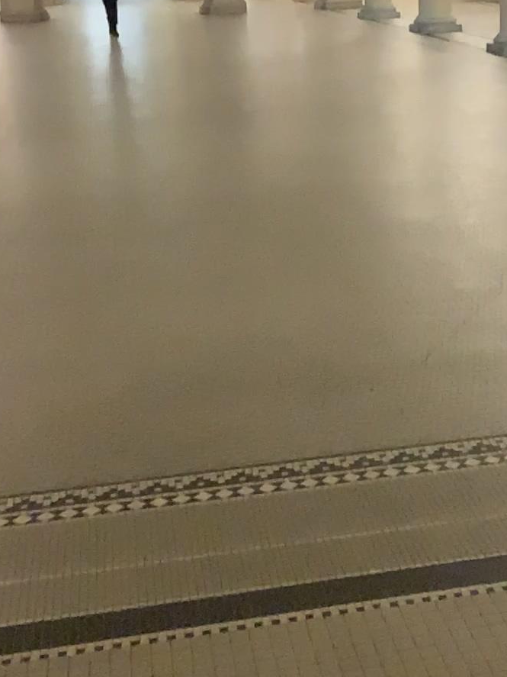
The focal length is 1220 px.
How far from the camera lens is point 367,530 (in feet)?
10.7

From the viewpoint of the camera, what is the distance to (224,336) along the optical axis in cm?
477

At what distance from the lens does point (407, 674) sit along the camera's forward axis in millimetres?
2626

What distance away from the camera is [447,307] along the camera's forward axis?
16.1 ft

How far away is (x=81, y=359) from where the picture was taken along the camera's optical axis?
4628 mm

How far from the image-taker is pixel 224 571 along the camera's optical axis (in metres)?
3.10

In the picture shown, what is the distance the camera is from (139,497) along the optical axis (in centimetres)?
356

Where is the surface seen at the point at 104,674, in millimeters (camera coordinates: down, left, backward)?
(719, 316, -2719)

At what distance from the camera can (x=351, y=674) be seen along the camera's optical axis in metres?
2.64

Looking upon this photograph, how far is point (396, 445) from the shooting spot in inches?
148
